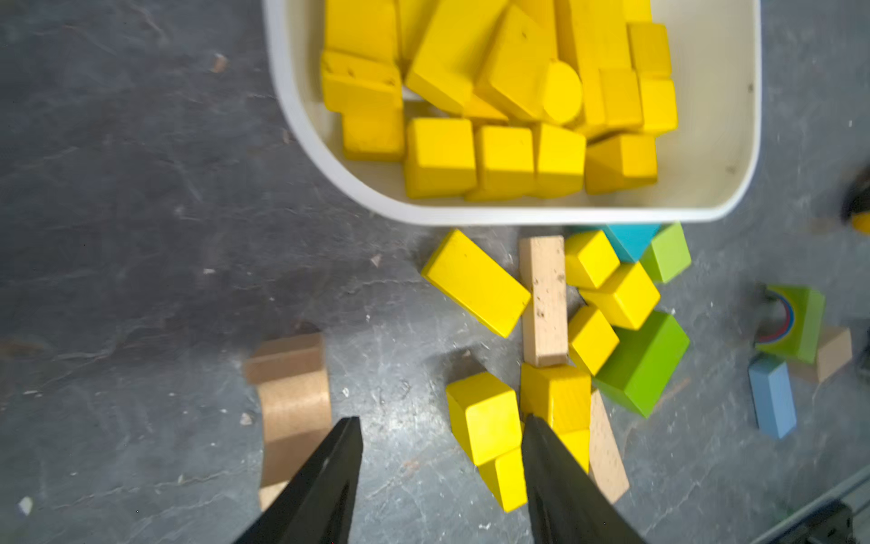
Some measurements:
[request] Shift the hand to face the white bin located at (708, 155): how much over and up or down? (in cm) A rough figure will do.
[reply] right: 16 and up: 6
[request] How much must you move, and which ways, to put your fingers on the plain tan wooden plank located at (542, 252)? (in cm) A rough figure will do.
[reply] right: 6, up: 1 and forward: 10
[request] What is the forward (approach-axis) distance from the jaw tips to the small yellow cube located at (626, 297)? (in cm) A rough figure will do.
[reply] 10
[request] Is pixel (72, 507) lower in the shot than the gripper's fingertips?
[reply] Yes.
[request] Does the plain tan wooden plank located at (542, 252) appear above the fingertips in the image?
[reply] Yes.
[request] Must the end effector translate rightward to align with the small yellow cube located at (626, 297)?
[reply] Yes.
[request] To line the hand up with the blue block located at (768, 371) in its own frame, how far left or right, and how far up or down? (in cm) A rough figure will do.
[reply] right: 29 and down: 11
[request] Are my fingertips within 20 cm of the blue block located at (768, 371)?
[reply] No.
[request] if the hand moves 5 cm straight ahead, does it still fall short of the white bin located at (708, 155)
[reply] Yes.
